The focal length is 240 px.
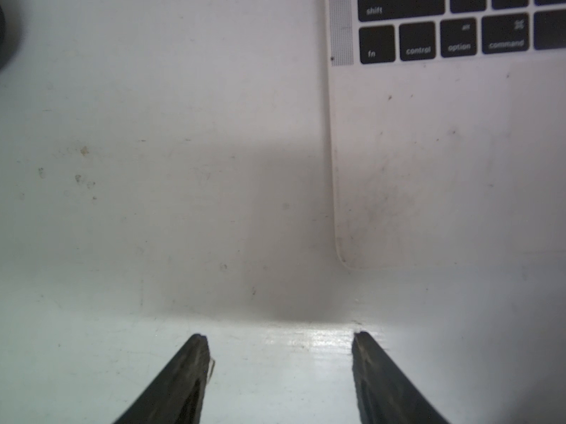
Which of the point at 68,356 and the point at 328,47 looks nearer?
the point at 328,47

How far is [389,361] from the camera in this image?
7.7 cm

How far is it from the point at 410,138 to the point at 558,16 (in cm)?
8.3

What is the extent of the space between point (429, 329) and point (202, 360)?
0.113 m

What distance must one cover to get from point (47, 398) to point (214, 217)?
140 millimetres

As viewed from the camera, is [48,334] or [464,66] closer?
[464,66]

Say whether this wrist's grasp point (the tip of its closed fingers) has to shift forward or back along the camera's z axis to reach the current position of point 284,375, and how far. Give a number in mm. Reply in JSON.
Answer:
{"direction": "forward", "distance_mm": 35}

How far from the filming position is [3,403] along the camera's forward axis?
0.458 feet

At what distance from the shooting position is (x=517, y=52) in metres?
0.111

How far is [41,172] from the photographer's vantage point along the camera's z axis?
0.131 metres

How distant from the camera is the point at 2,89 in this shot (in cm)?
13.0

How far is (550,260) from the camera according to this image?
0.119 m

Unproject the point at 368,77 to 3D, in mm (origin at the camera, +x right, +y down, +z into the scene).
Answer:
(41, -61, 115)

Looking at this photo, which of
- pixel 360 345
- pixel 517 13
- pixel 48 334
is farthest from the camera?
pixel 48 334

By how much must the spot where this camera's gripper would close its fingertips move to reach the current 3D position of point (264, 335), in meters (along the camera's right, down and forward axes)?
(-0.010, 0.014, 0.034)

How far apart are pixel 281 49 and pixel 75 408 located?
0.721ft

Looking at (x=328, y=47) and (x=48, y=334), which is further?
(x=48, y=334)

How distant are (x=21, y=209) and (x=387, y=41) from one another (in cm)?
21.2

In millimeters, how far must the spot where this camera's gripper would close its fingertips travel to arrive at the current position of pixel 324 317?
39

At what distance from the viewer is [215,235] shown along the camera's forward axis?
0.421 ft

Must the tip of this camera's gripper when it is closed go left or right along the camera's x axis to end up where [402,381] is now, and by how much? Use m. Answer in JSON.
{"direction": "right", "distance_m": 0.034}

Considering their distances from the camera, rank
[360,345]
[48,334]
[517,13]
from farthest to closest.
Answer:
[48,334]
[517,13]
[360,345]

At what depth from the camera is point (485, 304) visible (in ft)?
0.403

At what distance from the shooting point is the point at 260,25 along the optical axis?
0.121 metres

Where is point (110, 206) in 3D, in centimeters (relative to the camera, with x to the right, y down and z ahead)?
(-9.4, -0.3, 13.0)

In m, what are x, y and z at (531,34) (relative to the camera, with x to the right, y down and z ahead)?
(0.116, -0.077, 0.110)
